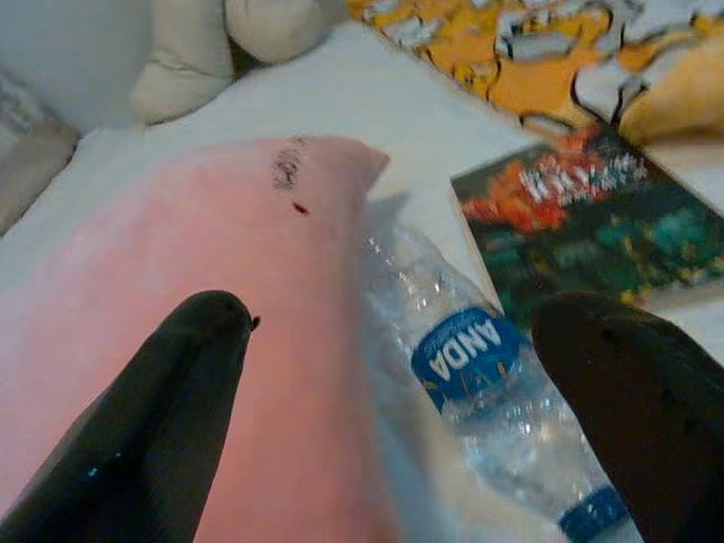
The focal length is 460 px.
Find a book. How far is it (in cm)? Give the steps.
Location: (574, 214)
Endpoints: (485, 261), (689, 190)
Apparent size = √((689 - 485)² + (261 - 190)²) = 216 px
Actual size ≈ 13.8 cm
Distance from the camera = focal length · actual size / apparent size = 460 · 13.8 / 216 = 29.4 cm
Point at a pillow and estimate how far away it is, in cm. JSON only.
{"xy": [255, 221], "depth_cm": 23.7}
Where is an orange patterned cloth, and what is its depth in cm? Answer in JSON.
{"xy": [559, 62], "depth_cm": 48.7}
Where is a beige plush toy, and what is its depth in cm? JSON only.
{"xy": [189, 68], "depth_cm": 97.8}
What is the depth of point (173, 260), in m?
0.213
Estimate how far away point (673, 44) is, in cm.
42.1
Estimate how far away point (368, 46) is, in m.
0.866
